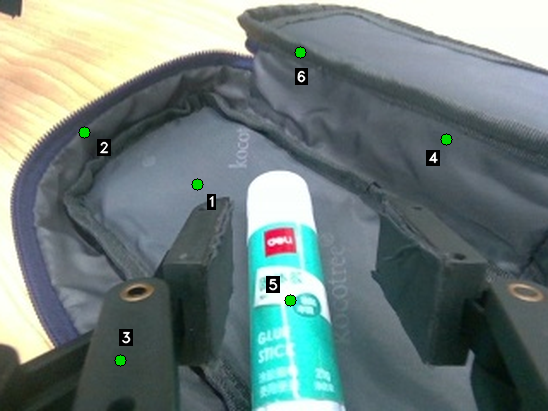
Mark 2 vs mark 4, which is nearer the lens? mark 4
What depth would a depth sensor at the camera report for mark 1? about 6.9 in
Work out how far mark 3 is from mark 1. about 5.0 in
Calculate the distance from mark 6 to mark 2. about 4.2 in
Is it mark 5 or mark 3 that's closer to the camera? mark 3
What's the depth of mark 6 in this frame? about 7.0 in
